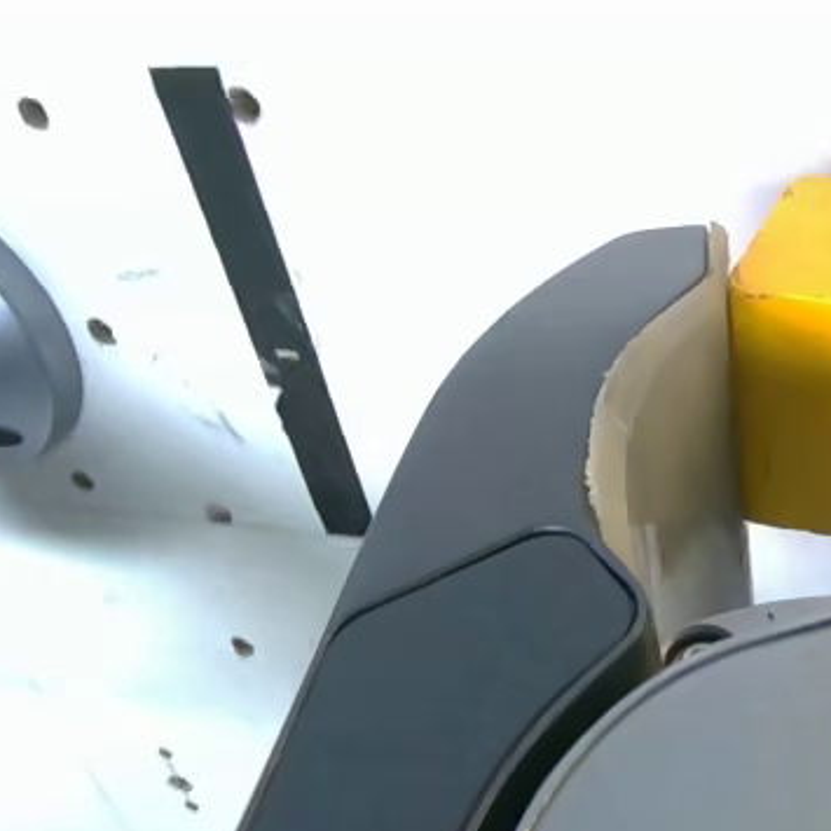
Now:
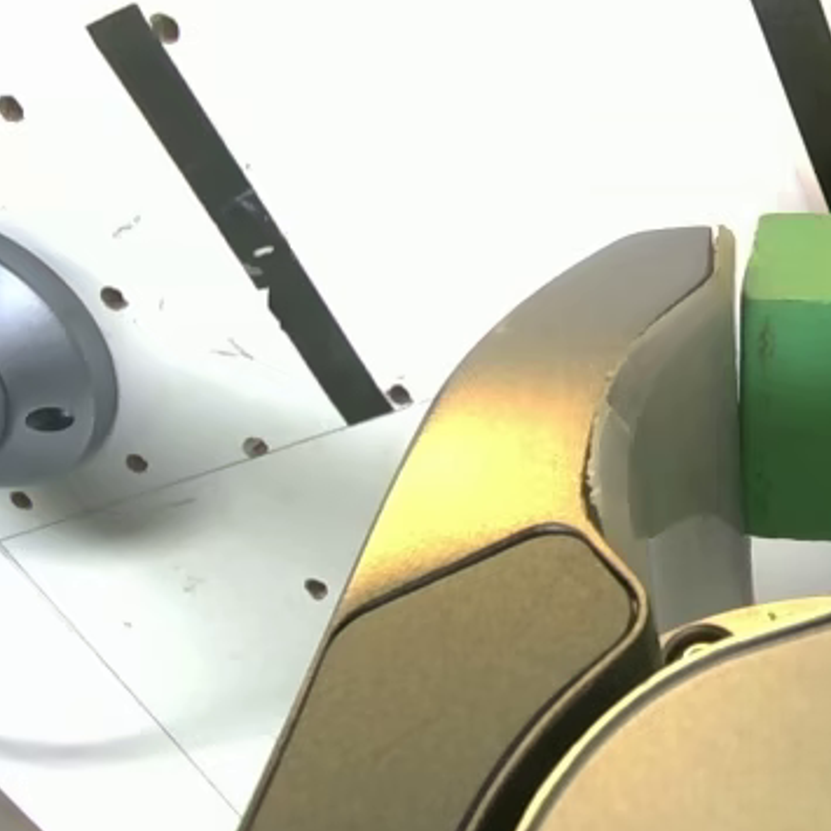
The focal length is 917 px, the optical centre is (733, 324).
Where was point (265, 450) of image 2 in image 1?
[229, 521]
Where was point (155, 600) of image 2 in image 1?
[67, 597]
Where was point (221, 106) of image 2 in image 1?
[284, 204]
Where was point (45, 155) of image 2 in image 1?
[60, 170]
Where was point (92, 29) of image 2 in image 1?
[155, 73]
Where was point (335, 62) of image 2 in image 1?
[433, 213]
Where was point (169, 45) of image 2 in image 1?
[243, 123]
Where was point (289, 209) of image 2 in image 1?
[329, 328]
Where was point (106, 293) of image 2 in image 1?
[93, 324]
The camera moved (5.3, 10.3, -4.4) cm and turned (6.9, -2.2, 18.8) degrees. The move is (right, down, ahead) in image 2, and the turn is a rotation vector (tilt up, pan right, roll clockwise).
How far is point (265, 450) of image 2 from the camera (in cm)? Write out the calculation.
Match in image 1: (229, 521)
Lens distortion: small
Corrected for the turn = (229, 521) rotated by (-6.9, 2.2, -18.8) degrees = (362, 786)
Shift in y = 786 - 450 = 336 px
Pixels from centre = 786 - 324 = 462 px
Depth = (focal length * move down - pixels from centre * move ahead) / shift = (917 * 10.3 - 462 * (-4.4)) / 336 = (9445.1 - (-2032.8)) / 336 = 11477.9 / 336 = 34.2 cm
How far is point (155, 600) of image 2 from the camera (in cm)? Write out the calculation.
Match in image 1: (67, 597)
Lens distortion: too large to triangulate
Depth by eye: about 37.5 cm
